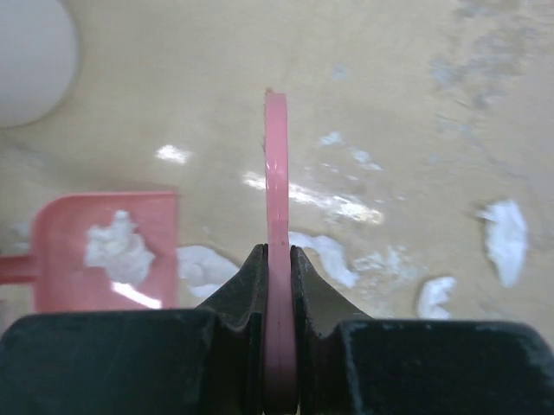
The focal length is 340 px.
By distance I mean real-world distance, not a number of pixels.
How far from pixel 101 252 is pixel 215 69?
22.2cm

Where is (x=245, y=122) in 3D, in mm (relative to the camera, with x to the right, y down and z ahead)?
(-40, -95, 356)

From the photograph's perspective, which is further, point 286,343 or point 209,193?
point 209,193

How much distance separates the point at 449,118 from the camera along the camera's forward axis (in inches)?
14.16

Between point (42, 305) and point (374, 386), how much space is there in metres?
0.407

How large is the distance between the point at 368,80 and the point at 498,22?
6.06 inches

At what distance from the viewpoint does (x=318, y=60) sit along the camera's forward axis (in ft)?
1.170

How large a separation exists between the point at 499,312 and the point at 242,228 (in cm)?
29.0

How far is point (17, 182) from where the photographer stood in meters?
0.353

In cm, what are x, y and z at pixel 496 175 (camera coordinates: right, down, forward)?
(22.8, -4.0, 36.1)

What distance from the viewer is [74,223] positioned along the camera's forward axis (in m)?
0.344

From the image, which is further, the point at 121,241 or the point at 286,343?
the point at 121,241

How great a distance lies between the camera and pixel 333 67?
357 mm

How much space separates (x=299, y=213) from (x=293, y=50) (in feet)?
0.564

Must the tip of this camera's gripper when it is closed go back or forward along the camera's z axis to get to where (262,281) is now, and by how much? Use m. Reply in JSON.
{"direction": "back", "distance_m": 0.047}

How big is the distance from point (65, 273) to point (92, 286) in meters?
0.029

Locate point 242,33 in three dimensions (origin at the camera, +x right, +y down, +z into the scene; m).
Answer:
(-0.043, -0.189, 0.355)

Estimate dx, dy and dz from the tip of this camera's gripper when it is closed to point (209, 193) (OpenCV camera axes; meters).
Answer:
(-0.076, -0.038, 0.207)

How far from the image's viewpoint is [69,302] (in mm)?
344

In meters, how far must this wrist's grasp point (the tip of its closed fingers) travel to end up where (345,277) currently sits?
0.226

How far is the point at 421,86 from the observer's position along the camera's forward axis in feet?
1.177

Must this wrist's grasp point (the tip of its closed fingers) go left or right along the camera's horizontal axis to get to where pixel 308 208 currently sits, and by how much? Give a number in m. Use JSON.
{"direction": "right", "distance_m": 0.027}

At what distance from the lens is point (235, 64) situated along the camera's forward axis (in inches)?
13.98

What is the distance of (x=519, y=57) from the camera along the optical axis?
0.360 metres
